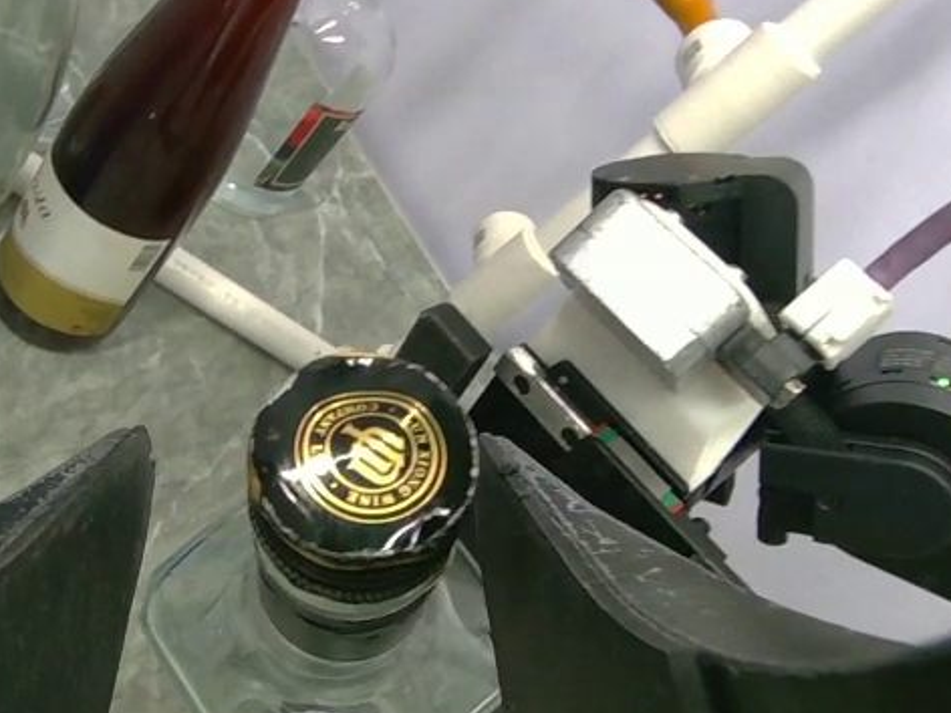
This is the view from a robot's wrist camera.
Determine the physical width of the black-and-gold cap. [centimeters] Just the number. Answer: 2.8
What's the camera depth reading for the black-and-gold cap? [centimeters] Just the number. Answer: 11.0
